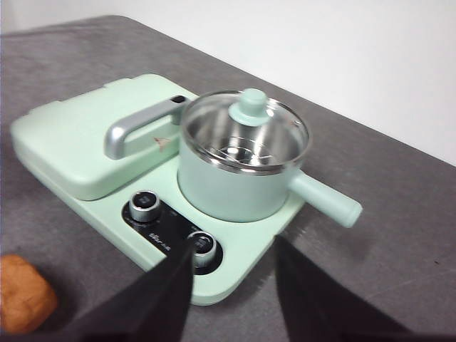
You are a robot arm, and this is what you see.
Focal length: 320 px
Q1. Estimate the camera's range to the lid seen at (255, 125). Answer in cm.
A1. I'd estimate 35.9 cm.

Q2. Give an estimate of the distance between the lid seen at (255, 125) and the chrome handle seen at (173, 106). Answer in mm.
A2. About 130 mm, straight-line.

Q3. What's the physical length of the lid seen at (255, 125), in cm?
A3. Around 15.4 cm long.

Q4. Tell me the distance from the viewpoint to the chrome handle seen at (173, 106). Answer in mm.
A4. 428 mm, roughly.

